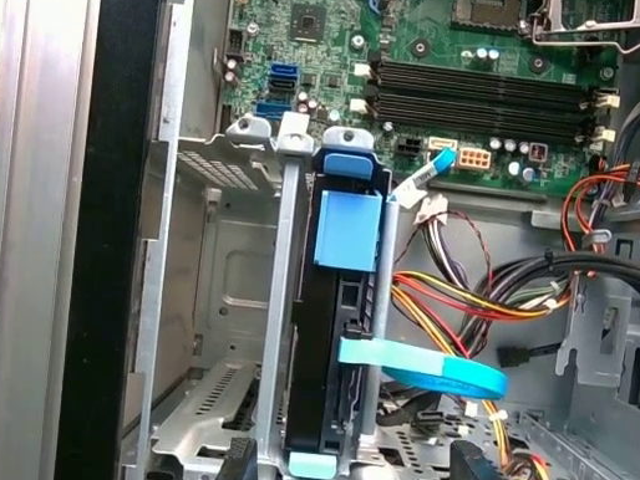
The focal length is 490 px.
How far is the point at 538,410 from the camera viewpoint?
322 millimetres

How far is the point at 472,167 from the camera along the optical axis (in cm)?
30.1

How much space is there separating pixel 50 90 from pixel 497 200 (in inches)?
11.98

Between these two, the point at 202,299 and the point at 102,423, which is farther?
the point at 202,299

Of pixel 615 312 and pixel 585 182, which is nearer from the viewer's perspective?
pixel 615 312

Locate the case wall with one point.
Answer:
(123, 212)

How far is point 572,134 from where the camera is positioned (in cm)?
30.5

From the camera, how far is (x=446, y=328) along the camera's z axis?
0.827 feet

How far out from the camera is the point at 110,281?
15.3 centimetres

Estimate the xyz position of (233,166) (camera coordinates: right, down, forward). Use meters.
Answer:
(-0.039, -0.033, 0.224)

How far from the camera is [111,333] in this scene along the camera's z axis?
0.500 ft

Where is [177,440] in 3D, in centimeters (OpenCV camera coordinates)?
(-5.3, 7.5, 17.9)

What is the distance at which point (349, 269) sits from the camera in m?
0.170

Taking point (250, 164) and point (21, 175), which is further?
point (21, 175)

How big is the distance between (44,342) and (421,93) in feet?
0.974

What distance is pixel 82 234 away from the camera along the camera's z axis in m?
0.153

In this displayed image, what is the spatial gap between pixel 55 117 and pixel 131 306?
0.236 meters

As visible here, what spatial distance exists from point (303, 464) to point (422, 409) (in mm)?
111

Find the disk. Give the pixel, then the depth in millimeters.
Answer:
[339, 336], 173 millimeters
